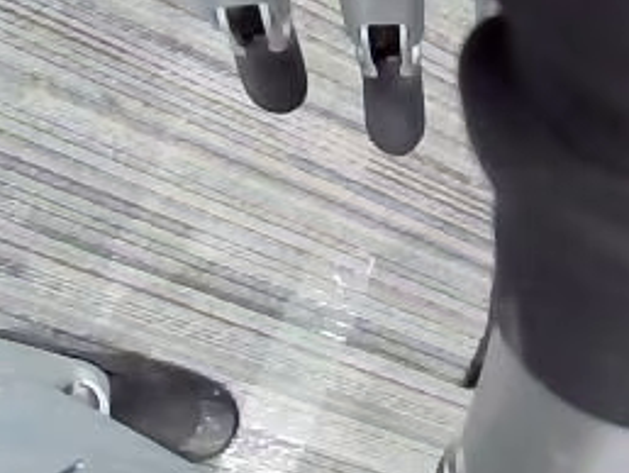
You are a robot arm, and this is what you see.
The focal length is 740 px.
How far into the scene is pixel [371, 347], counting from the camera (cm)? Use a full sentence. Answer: The camera sees pixel [371, 347] at a depth of 60 cm.
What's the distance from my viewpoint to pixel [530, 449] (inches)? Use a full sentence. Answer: Measured from the camera, pixel [530, 449] is 3 in away.
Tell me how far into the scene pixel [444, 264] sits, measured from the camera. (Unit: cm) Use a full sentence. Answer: Relative to the camera, pixel [444, 264] sits at a depth of 62 cm.
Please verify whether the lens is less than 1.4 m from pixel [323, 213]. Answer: yes
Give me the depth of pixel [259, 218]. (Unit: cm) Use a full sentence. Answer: From where the picture was taken, pixel [259, 218] is about 60 cm away.
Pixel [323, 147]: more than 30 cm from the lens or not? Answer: yes
